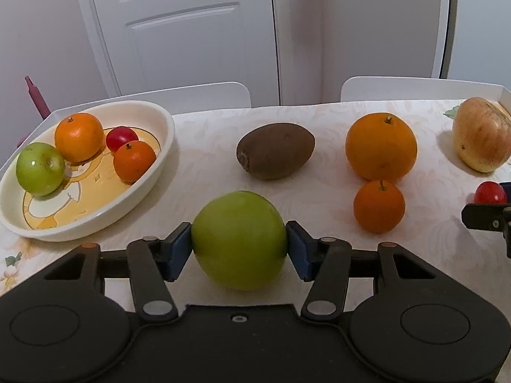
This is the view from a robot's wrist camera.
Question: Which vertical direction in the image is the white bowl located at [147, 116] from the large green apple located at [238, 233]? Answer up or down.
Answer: up

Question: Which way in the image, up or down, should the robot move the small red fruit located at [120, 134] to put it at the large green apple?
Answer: down

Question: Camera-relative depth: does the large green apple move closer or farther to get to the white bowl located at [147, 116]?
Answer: farther

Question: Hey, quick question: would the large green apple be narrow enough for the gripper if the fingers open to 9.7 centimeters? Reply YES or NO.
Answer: YES

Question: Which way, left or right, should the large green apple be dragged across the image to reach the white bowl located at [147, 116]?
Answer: left

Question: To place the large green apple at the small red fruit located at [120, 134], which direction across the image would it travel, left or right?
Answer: left

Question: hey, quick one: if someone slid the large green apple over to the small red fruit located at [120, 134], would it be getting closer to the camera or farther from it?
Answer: farther

